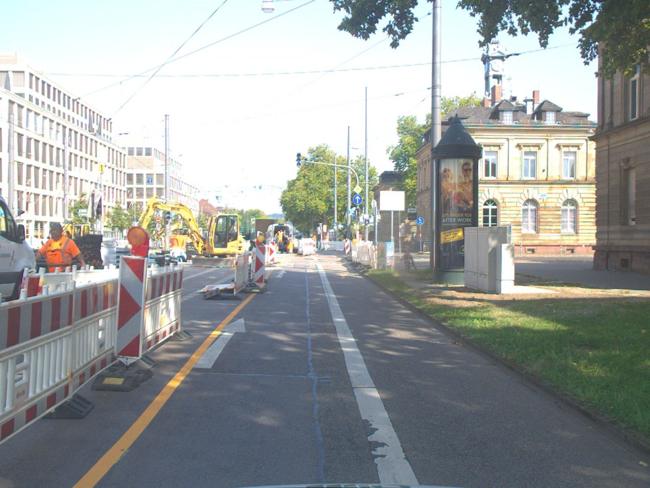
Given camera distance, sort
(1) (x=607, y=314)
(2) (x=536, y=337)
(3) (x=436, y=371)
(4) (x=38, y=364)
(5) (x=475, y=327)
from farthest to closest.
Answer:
1. (1) (x=607, y=314)
2. (5) (x=475, y=327)
3. (2) (x=536, y=337)
4. (3) (x=436, y=371)
5. (4) (x=38, y=364)

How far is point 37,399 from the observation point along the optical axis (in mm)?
4870

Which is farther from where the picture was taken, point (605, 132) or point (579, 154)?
point (579, 154)

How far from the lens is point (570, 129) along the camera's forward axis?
55325mm

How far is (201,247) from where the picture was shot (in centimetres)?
3323

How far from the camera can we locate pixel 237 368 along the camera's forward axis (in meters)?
7.89

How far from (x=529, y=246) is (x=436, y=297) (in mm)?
41642

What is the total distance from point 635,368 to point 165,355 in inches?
224

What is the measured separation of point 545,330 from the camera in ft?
33.2

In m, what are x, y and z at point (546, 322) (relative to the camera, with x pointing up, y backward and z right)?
(-1.26, -11.14, 3.75)

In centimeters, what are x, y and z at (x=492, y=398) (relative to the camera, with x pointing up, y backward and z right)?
(-150, -668, 170)

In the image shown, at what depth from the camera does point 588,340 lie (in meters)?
9.17

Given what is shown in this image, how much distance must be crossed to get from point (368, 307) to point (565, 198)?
45003 mm

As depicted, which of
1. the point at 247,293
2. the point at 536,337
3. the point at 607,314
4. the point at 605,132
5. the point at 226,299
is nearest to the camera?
the point at 536,337

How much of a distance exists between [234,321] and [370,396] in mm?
5635

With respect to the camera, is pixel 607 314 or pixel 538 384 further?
pixel 607 314

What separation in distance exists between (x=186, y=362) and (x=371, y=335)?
3.83 meters

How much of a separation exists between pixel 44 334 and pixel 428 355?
5.54 metres

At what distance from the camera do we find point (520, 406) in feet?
21.0

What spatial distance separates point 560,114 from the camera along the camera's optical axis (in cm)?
5752

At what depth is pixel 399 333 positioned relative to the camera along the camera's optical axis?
11363mm

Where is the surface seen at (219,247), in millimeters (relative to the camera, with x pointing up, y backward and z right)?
(-188, -32680, -5268)

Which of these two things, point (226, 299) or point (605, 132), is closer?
point (226, 299)
